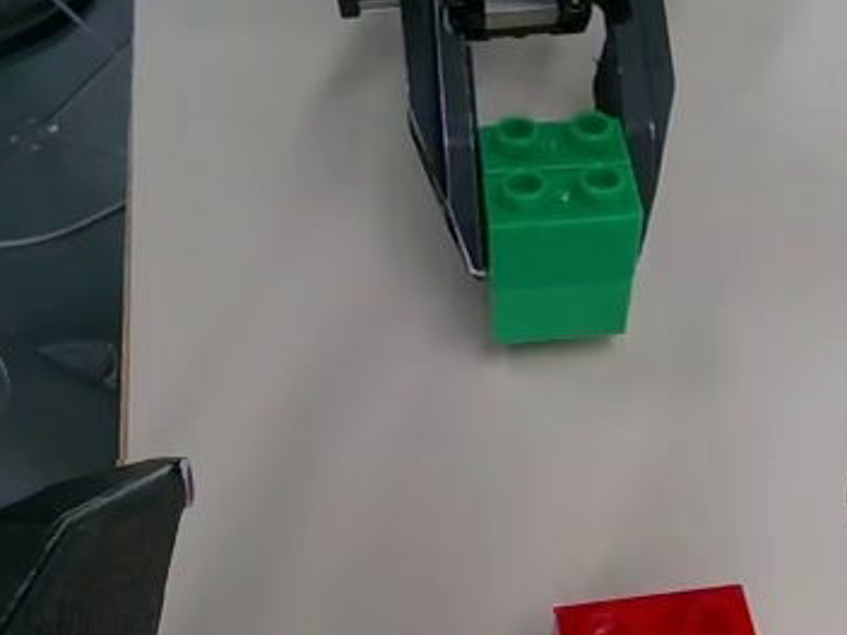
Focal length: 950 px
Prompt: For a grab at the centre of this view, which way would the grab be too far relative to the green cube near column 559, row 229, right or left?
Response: left

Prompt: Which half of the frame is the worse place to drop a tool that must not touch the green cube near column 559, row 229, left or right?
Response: right

